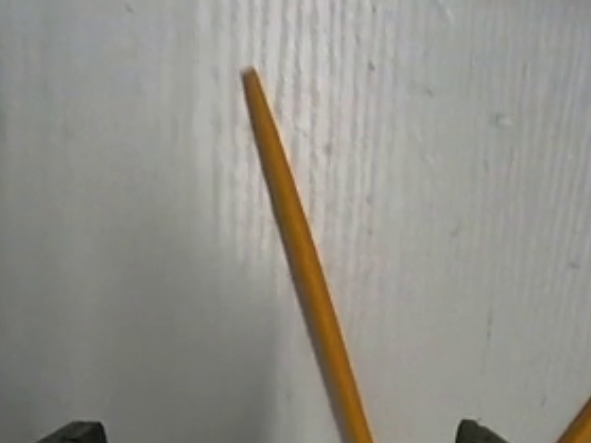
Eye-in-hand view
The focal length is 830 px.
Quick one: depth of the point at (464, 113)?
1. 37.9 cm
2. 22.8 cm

2.

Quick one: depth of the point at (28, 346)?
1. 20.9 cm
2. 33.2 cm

1.

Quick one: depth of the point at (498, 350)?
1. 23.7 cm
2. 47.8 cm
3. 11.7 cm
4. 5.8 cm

1.

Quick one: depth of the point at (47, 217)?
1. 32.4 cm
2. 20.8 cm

2.

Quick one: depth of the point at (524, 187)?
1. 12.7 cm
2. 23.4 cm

2.

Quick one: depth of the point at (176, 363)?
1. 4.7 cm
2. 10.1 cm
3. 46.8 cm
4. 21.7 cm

4.

